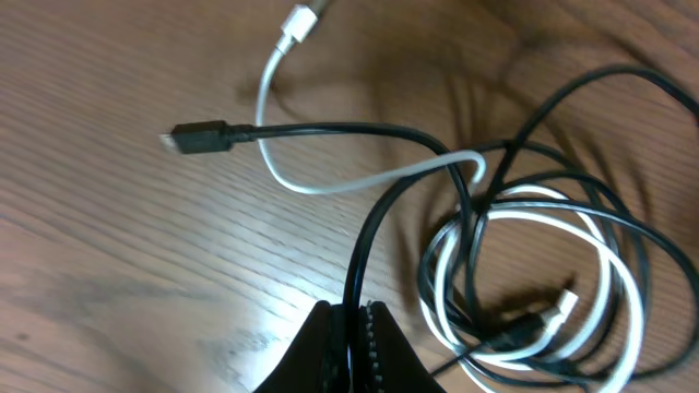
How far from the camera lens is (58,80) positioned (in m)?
0.172

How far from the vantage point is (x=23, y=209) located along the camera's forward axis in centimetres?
18.5

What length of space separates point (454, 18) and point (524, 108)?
56mm

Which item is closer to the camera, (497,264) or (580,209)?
(580,209)

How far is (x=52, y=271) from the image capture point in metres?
0.193

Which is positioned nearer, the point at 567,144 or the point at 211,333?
the point at 567,144

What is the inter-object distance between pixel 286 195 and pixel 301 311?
67mm

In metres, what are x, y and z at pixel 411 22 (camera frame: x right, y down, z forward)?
(0.028, -0.083, 0.168)

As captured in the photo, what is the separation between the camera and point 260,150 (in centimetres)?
18.0

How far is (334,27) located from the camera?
0.168 metres

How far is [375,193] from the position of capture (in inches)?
7.30

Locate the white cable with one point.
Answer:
[381, 176]

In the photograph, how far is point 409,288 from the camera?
197 mm

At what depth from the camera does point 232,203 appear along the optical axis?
0.186 metres

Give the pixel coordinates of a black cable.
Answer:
[366,236]

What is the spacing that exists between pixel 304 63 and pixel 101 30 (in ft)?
0.321

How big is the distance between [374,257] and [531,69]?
4.86 inches

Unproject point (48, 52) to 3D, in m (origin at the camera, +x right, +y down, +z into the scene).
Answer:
(-0.146, -0.069, 0.169)
